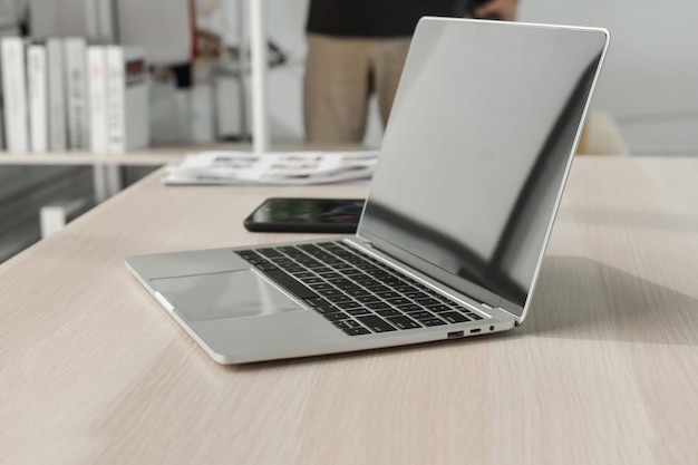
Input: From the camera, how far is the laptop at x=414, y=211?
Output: about 1147 mm
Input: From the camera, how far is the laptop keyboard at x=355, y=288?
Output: about 1056 mm
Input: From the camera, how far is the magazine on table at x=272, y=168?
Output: about 1521 mm
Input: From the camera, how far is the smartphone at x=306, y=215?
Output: about 1292 mm
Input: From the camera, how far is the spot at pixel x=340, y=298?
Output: about 1034 mm
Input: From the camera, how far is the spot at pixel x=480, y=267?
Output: about 1049 mm
